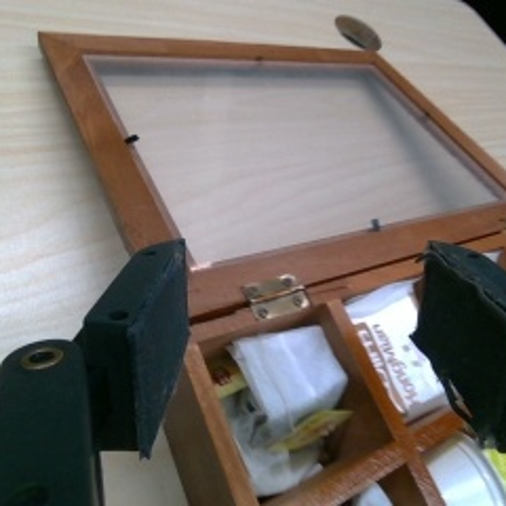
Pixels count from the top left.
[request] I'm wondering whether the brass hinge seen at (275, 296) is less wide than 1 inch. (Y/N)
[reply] Y
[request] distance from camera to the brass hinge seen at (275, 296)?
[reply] That's 17.4 centimeters.
